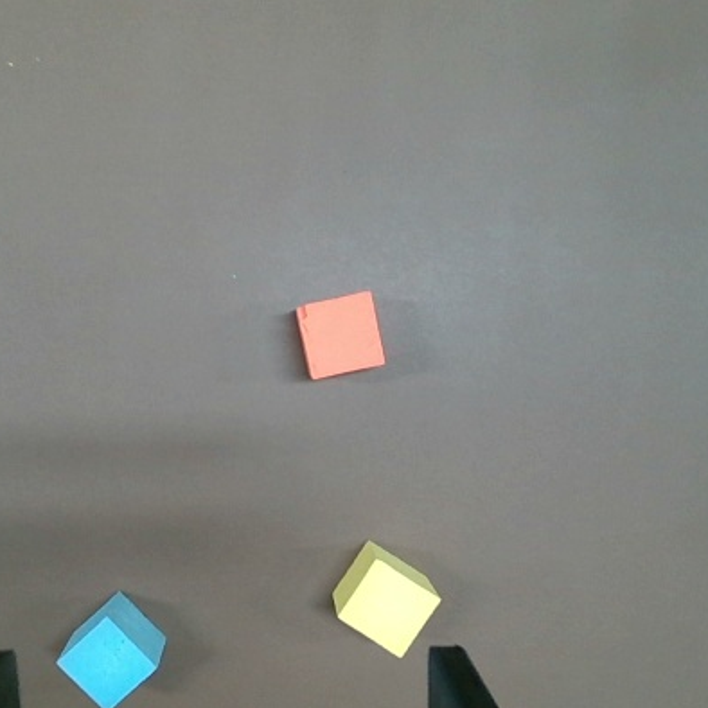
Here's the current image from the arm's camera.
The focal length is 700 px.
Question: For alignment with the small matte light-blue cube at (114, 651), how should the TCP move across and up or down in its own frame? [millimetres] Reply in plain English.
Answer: To line the gripper up with the small matte light-blue cube at (114, 651) in its own frame, it should move 115 mm left and 190 mm down.

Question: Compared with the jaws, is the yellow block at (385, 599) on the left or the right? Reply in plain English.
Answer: Horizontally, the yellow block at (385, 599) is offset from the gripper to the right.

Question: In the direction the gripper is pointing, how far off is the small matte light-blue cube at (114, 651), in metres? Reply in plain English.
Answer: In the pointing direction, the distance still to close between the jaws and the small matte light-blue cube at (114, 651) is 0.387 m.

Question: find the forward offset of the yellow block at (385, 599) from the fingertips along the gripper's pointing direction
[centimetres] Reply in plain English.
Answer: The remaining forward travel before the fingers are even with the yellow block at (385, 599) is 38.5 cm.

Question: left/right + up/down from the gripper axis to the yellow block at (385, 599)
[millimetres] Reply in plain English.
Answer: To line the gripper up with the yellow block at (385, 599) in its own frame, it should move 106 mm right and 145 mm down.

